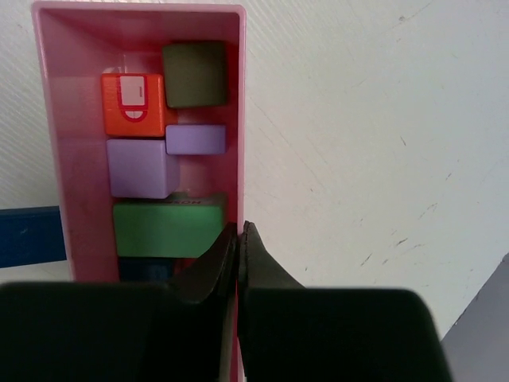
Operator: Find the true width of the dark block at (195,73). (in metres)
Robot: 0.029 metres
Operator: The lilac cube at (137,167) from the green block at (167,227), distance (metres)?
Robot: 0.034 metres
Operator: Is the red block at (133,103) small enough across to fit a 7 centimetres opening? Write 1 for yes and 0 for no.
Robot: 1
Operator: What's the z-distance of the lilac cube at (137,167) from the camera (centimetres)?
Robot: 15.4 centimetres
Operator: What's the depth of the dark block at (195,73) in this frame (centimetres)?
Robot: 14.5 centimetres
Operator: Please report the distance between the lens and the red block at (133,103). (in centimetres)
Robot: 14.6 centimetres
